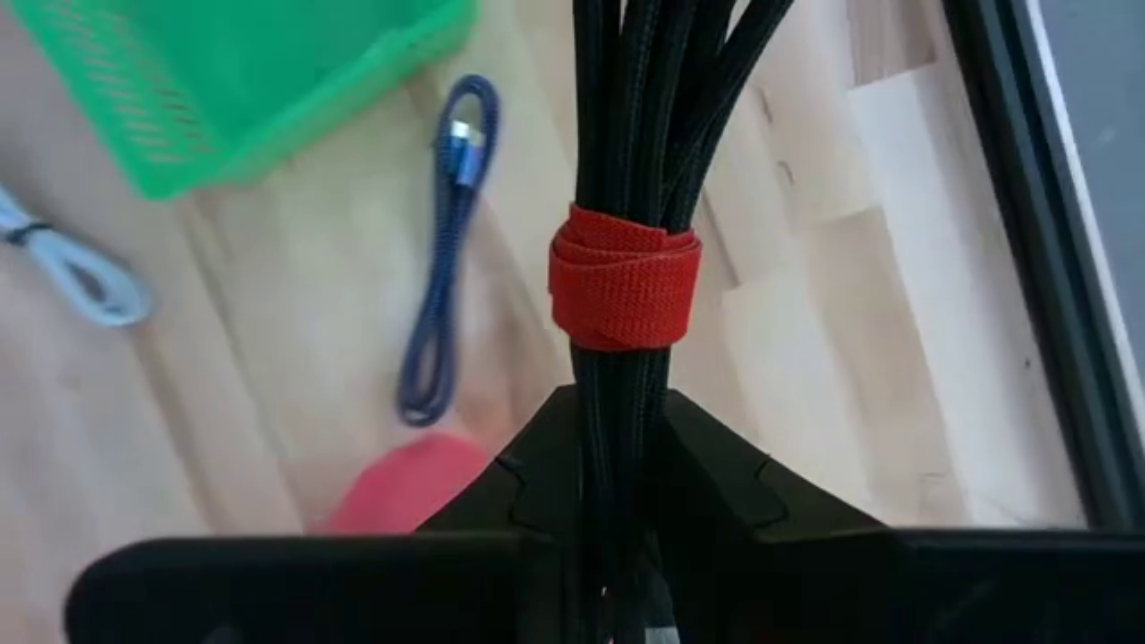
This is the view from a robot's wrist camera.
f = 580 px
Prompt: the red strap seen at column 625, row 274 how wide
In cm, please.
Response: 2.1

Prompt: Distance of the red strap seen at column 625, row 274 from the lens, in cm?
Response: 8.0

